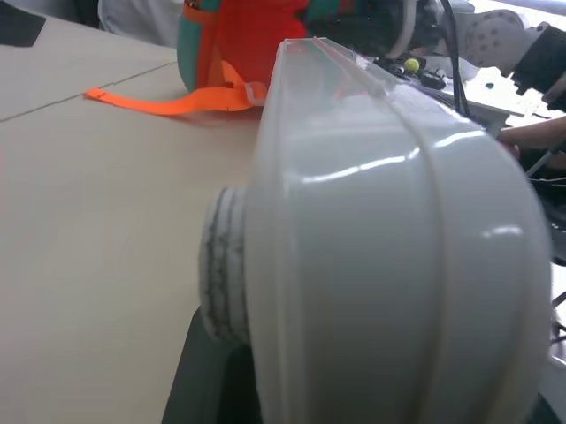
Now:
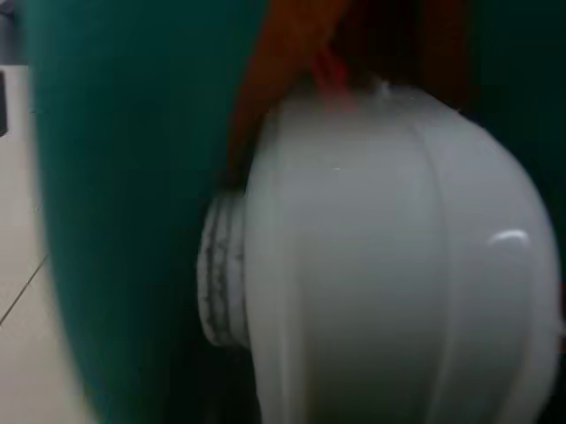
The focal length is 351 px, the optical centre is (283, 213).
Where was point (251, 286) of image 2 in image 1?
moved
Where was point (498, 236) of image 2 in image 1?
moved
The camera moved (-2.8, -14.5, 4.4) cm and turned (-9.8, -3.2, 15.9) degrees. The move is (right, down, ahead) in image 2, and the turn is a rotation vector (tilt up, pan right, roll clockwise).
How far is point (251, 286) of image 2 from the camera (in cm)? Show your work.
Same point in image 1: it moved, so can't triangulate
Depth by eye ≈ 5.0 cm
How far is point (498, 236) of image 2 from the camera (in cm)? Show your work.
Same point in image 1: it moved, so can't triangulate
Depth by eye ≈ 4.8 cm
